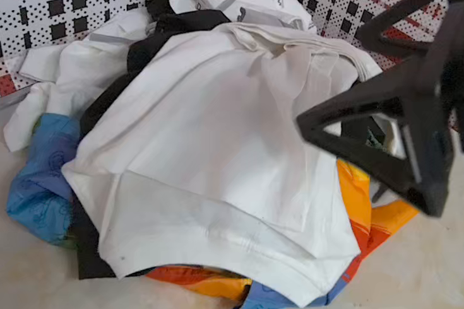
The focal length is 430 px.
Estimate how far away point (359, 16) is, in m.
0.758
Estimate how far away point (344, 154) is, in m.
0.214
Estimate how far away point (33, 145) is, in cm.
41.9
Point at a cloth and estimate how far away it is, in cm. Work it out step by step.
Location: (199, 180)
Endpoints: (87, 133), (337, 174)
Size in the image = √((337 − 87)² + (174 − 133)²) = 253 px
Real size ≈ 21.5 cm
Distance = focal length × real size ÷ size in the image = 430 × 21.5 ÷ 253 = 36.5 cm
